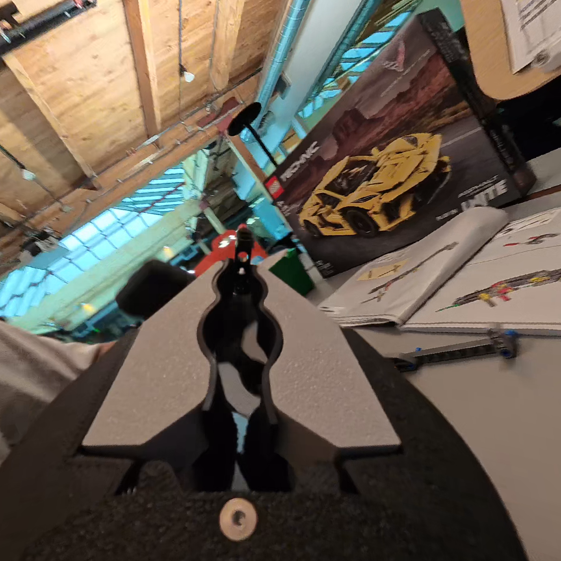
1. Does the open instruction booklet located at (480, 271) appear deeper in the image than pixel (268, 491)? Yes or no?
yes
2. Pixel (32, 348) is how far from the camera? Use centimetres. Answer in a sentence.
The depth of pixel (32, 348) is 36.0cm.
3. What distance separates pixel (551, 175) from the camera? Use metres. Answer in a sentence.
The depth of pixel (551, 175) is 0.470m.
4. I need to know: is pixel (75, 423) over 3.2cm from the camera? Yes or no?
yes
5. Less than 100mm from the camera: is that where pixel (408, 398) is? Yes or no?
yes
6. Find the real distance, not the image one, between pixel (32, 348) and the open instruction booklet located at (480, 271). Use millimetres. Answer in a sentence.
The open instruction booklet located at (480, 271) lies at a distance from pixel (32, 348) of about 517mm.
